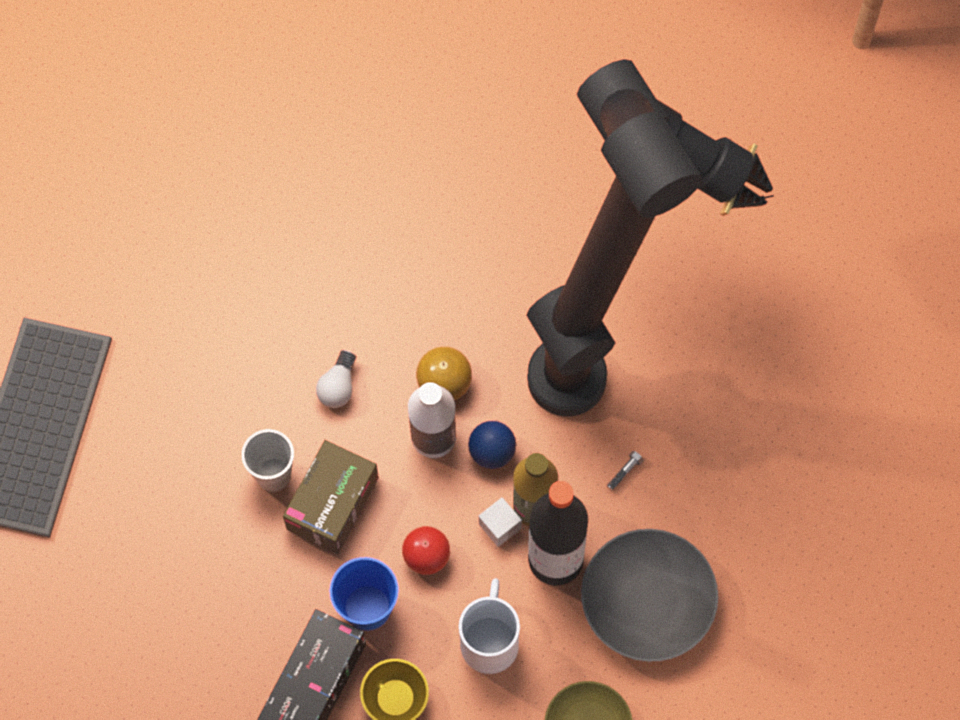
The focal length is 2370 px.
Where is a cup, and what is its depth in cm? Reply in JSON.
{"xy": [269, 459], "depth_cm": 329.2}
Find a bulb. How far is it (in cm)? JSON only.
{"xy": [337, 381], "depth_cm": 328.4}
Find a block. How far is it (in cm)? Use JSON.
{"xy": [500, 522], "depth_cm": 321.9}
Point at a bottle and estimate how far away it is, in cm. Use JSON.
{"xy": [532, 483], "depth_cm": 311.8}
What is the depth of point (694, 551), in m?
3.208
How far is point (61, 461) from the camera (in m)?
3.280
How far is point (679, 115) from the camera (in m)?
3.029
